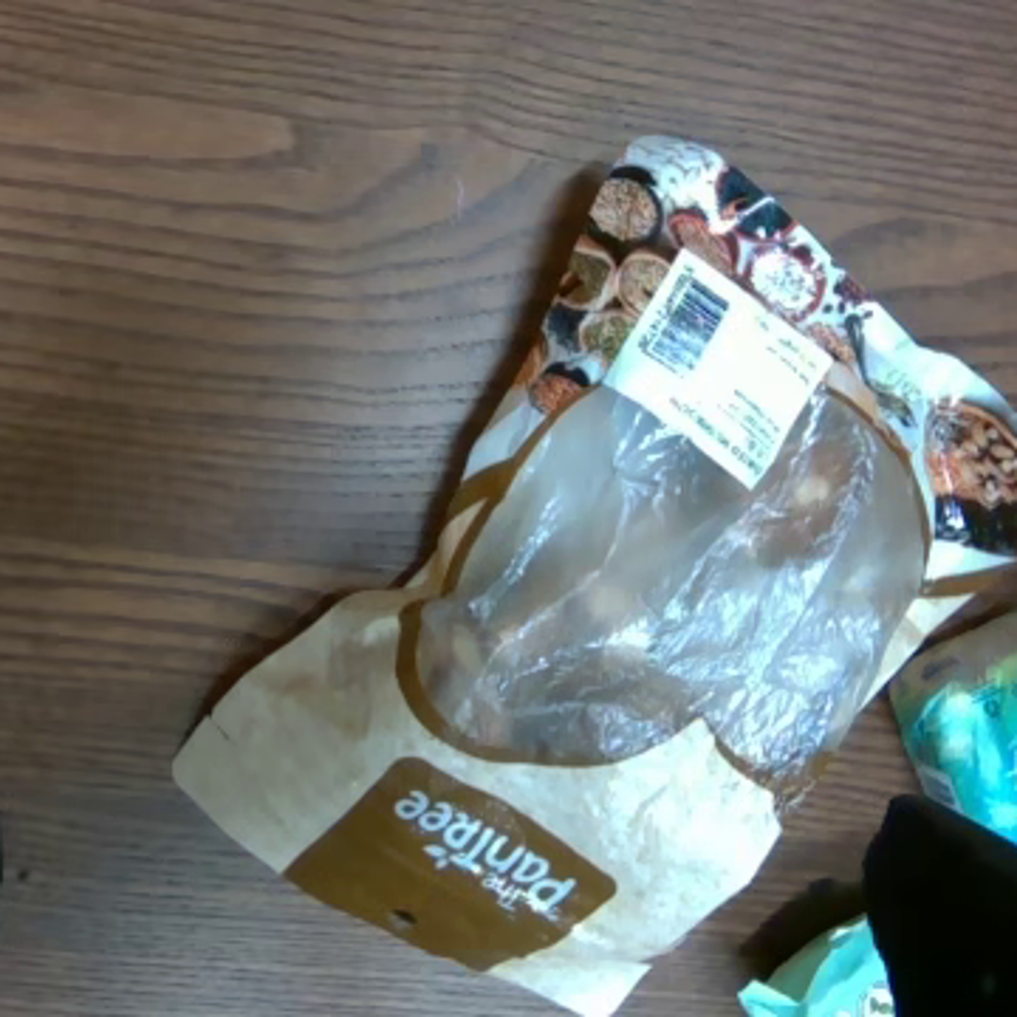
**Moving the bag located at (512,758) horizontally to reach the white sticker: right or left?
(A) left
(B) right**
B

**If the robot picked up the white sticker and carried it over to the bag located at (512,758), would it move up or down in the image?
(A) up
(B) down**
B

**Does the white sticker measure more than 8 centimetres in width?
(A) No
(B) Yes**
A

